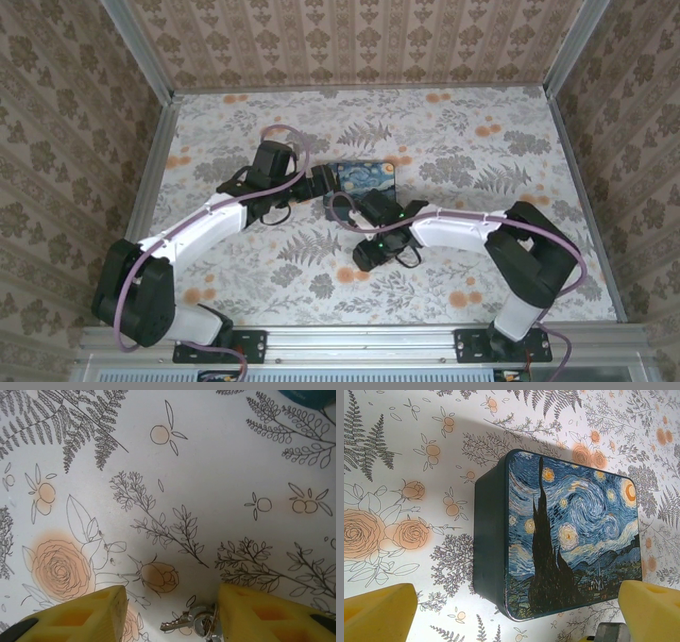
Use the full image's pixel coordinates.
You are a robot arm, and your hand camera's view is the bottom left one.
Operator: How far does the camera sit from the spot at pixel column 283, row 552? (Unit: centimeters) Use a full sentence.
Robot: The camera sees the spot at pixel column 283, row 552 at a depth of 8.3 cm.
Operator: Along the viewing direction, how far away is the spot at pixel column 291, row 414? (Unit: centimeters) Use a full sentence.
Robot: The spot at pixel column 291, row 414 is at a depth of 7.4 cm.
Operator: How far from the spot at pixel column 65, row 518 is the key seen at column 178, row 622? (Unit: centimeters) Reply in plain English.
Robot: Straight-line distance, the key seen at column 178, row 622 to the spot at pixel column 65, row 518: 7.8 cm.
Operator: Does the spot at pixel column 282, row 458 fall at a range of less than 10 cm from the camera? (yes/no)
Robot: yes
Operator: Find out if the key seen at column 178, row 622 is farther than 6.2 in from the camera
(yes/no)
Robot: no
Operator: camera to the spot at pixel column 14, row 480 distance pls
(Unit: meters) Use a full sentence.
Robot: Seen from the camera, the spot at pixel column 14, row 480 lies at a depth of 0.110 m.
